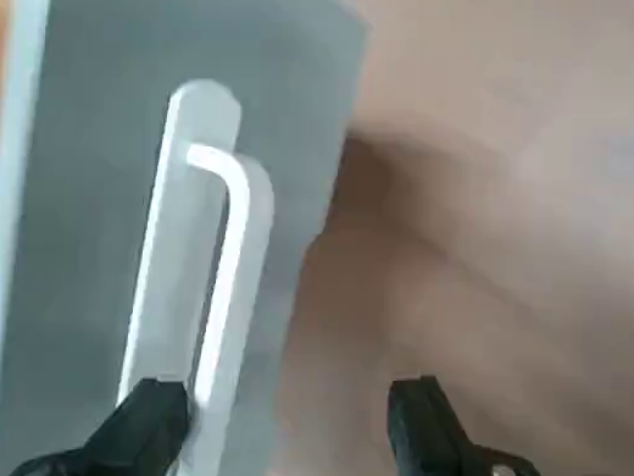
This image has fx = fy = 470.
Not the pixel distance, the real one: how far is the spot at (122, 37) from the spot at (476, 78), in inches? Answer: About 11.3 inches
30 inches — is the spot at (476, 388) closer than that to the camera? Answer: Yes
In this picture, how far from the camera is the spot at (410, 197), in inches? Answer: About 15.0 inches
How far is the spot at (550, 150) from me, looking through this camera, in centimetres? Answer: About 32.2 centimetres
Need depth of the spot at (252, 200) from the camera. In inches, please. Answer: About 5.6 inches
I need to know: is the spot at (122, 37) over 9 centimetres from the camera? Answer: Yes
